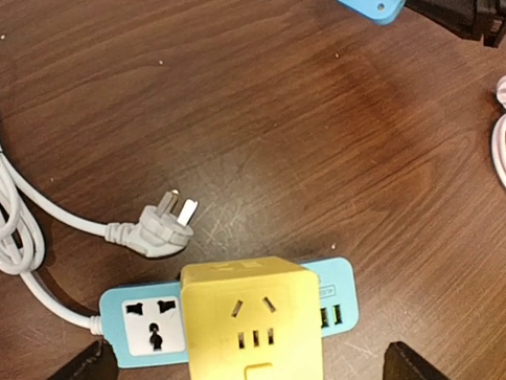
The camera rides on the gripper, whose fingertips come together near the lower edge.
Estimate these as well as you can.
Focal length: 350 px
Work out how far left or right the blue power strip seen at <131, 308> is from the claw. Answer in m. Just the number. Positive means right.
-0.069
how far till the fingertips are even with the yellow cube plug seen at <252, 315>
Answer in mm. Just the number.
42
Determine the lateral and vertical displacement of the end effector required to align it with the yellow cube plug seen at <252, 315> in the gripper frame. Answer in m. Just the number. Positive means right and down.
[0.001, 0.022]
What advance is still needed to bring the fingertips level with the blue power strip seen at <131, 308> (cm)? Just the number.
7.8
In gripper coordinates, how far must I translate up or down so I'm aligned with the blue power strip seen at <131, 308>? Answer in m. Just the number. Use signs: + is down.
0.058
